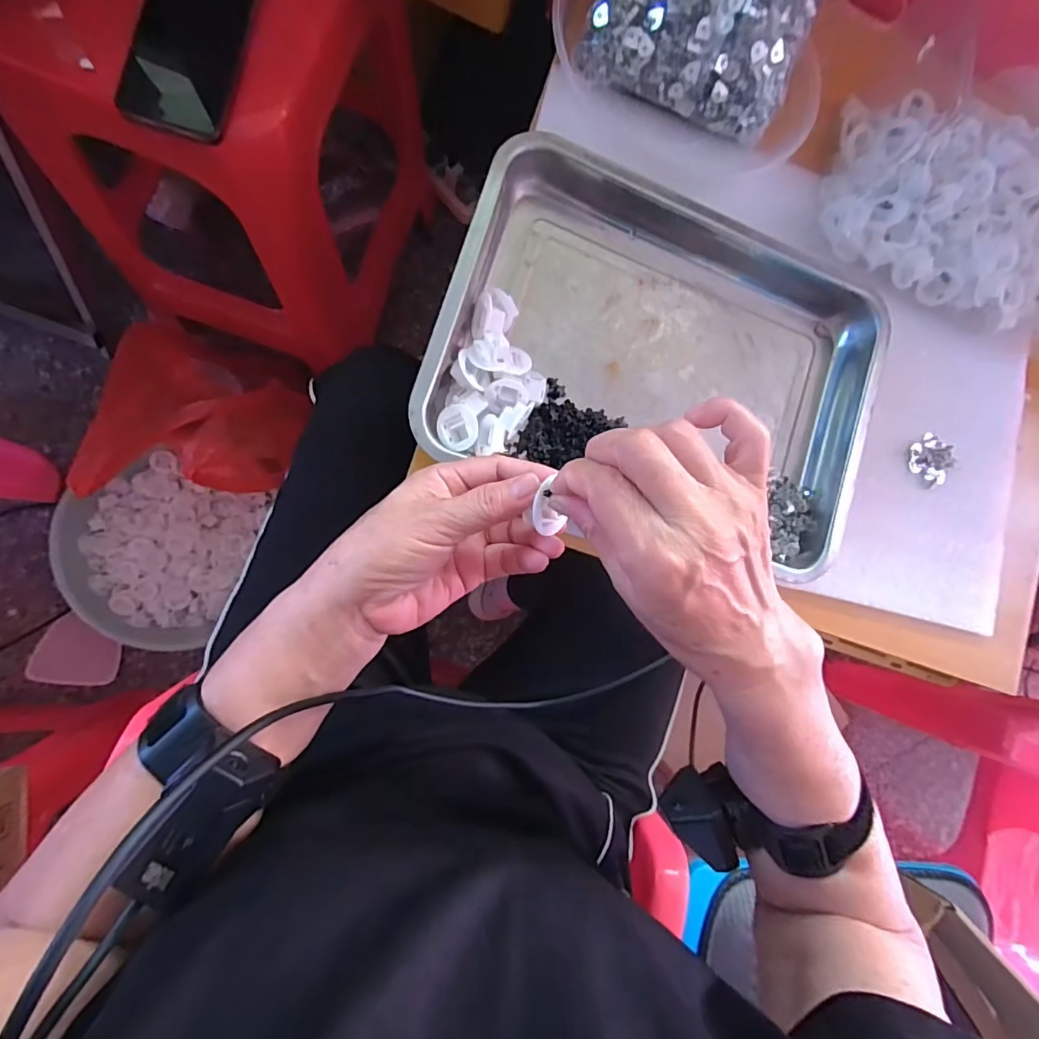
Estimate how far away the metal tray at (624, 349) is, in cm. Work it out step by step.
Edges: (450, 285), (865, 433)
True size: about 36.2 cm
Size in pixels = sqrt((865 - 450)^2 + (433 - 285)^2) = 441 px
Focal length: about 500 px
Depth = focal length * true size / size in pixels = 500 * 36.2 / 441 = 41.0 cm
